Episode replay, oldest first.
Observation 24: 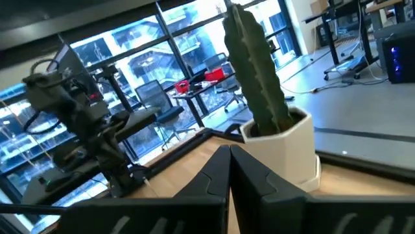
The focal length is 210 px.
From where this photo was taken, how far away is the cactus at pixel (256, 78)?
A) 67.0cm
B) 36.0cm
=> B
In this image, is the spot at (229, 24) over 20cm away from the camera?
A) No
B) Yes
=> B
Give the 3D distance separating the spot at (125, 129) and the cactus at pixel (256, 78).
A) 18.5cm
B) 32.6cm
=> B
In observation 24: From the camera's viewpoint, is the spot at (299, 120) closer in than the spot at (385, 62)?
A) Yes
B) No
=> A
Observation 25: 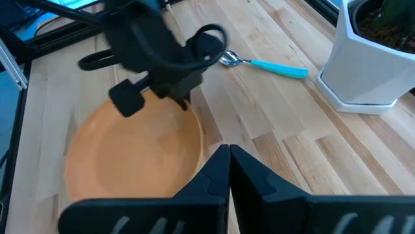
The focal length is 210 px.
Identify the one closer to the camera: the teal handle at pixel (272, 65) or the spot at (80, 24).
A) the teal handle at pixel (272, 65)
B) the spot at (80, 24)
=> A
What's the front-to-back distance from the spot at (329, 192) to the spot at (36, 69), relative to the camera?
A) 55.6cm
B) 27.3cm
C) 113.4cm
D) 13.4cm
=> B
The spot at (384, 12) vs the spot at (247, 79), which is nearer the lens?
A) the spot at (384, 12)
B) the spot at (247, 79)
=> A
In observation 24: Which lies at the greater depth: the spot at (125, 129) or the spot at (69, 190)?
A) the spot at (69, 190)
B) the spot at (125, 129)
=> A
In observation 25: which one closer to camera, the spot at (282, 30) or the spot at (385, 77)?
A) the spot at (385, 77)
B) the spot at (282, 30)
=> A
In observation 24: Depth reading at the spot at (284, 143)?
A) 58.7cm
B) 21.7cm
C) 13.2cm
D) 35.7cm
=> D
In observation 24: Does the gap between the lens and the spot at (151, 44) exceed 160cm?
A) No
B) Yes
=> B
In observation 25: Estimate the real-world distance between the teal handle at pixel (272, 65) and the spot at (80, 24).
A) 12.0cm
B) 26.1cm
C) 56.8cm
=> C
